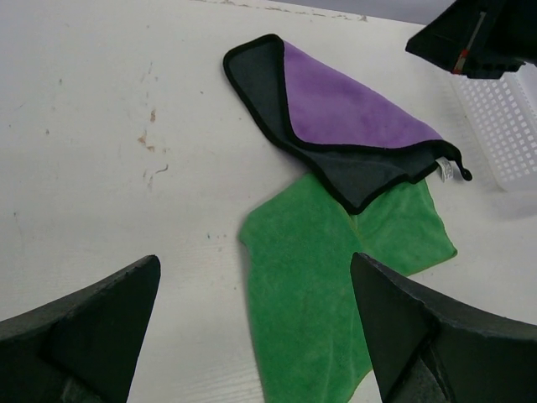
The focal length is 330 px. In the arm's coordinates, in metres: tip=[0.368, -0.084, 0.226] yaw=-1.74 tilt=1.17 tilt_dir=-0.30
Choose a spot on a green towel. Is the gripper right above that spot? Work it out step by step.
Green towel: pixel (300, 238)
Where the gripper would land: (204, 287)
Offset right in the image: about 0.107 m
Offset up in the image: about 0.057 m
Image right, in the arm's axes = (cos(yaw), sin(yaw)) = (cos(-1.74), sin(-1.74)) = (-0.168, -0.986)
Image up, in the arm's axes = (-sin(yaw), cos(yaw)) = (0.986, -0.168)
Move = offset right * image right + offset up * image up = 0.107 * (-0.168, -0.986) + 0.057 * (0.986, -0.168) = (0.038, -0.115) m
New position = tip + move = (0.368, -0.084) + (0.038, -0.115) = (0.406, -0.199) m
Distance to move = sqrt(0.038^2 + (-0.115)^2) = 0.121 m
Lined up (within 0.02 m)? 0.121 >= 0.02, so no
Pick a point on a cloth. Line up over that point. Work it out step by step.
Cloth: pixel (357, 172)
Where the gripper would land: (204, 287)
Offset right in the image: about 0.180 m
Offset up in the image: about 0.143 m
Image right, in the arm's axes = (cos(yaw), sin(yaw)) = (cos(-1.74), sin(-1.74)) = (-0.168, -0.986)
Image up, in the arm's axes = (-sin(yaw), cos(yaw)) = (0.986, -0.168)
Move = offset right * image right + offset up * image up = 0.180 * (-0.168, -0.986) + 0.143 * (0.986, -0.168) = (0.111, -0.202) m
New position = tip + move = (0.368, -0.084) + (0.111, -0.202) = (0.479, -0.286) m
Distance to move = sqrt(0.111^2 + (-0.202)^2) = 0.230 m
Lined up to begin with (within 0.02 m)? 0.230 >= 0.02, so no
